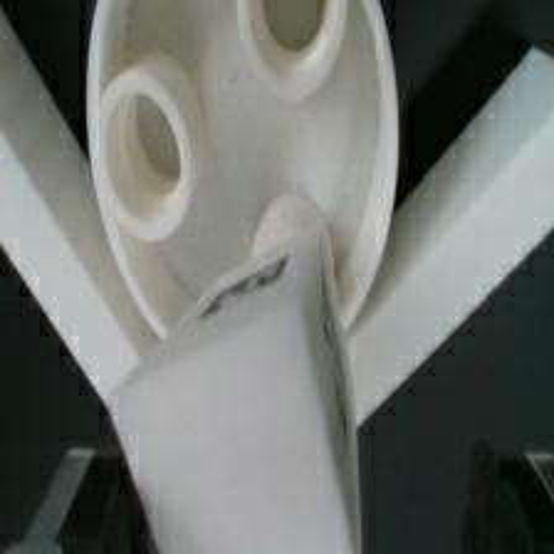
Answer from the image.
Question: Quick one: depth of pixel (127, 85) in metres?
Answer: 0.125

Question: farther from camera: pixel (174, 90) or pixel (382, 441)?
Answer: pixel (382, 441)

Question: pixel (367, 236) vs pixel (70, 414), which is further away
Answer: pixel (70, 414)

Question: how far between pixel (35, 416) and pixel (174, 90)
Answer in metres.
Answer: 0.134

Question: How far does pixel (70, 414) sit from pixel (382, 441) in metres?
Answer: 0.155

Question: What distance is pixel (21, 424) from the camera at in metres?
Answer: 0.199

